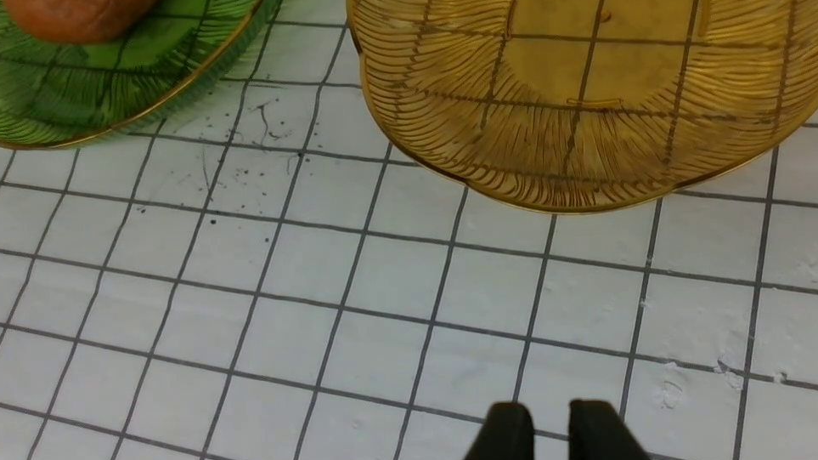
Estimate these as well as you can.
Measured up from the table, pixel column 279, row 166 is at 0 in.
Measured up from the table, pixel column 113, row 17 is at 1 in.
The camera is 13 in above the table.
